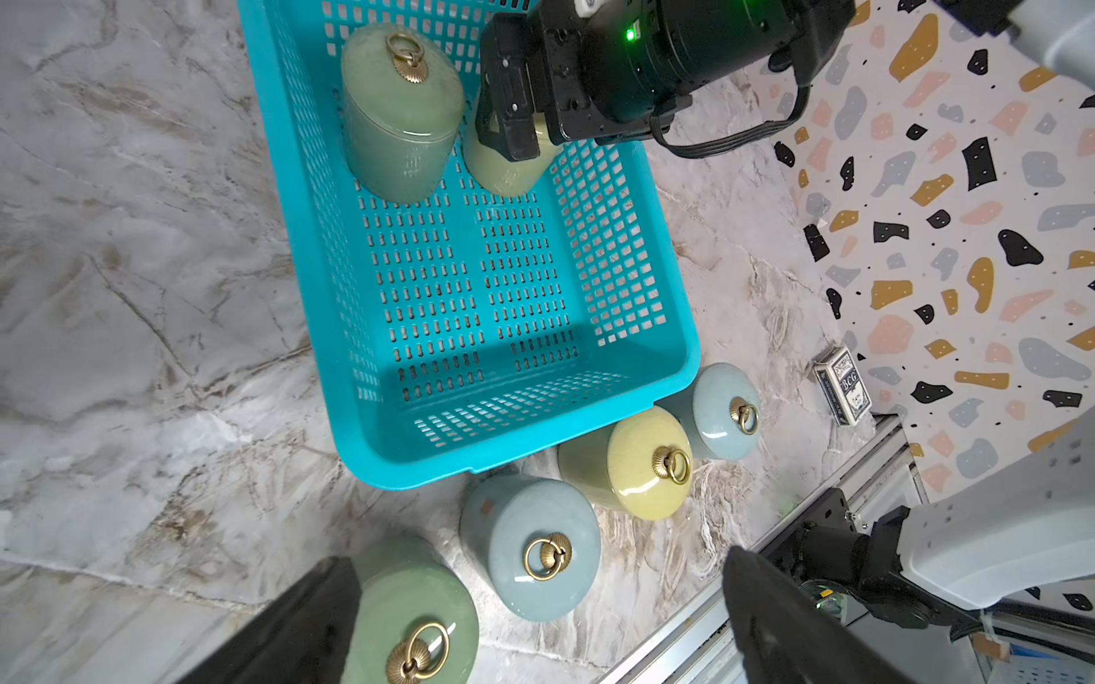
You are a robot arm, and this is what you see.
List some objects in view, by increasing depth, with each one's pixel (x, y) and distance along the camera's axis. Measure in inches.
1. green ceramic jar: [416, 621], 8.1 in
2. blue ceramic jar: [537, 541], 9.3 in
3. green ceramic jar: [404, 101], 9.6 in
4. blue ceramic jar: [719, 414], 12.8 in
5. turquoise plastic basket: [465, 327], 13.1 in
6. deck of cards: [838, 374], 21.1 in

